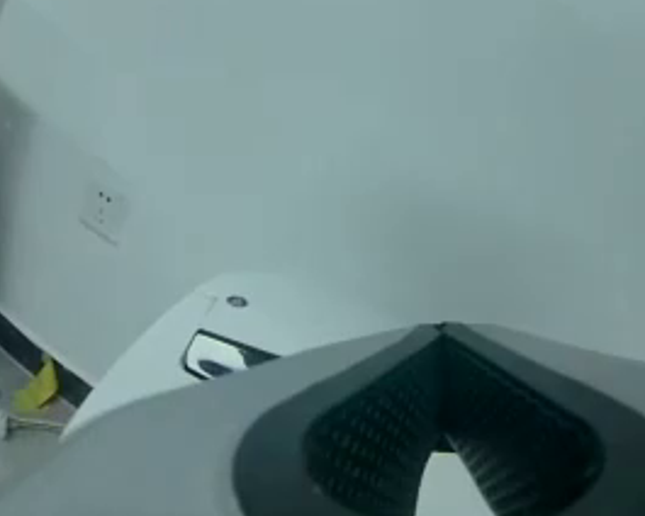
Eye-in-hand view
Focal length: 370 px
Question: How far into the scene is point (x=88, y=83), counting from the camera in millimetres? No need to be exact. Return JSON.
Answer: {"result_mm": 551}

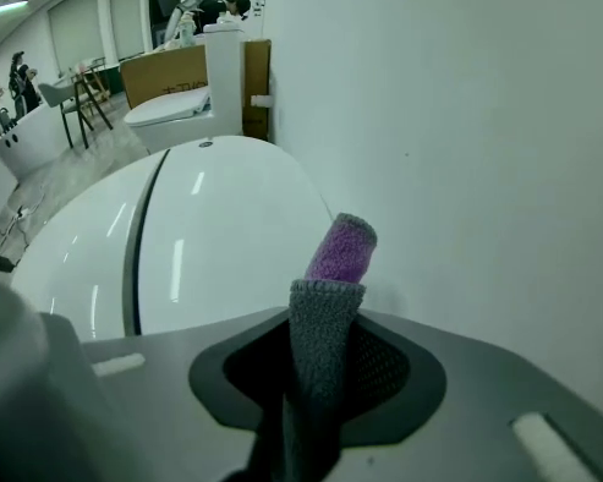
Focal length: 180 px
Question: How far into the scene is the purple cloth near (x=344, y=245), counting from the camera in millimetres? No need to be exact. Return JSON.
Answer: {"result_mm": 93}

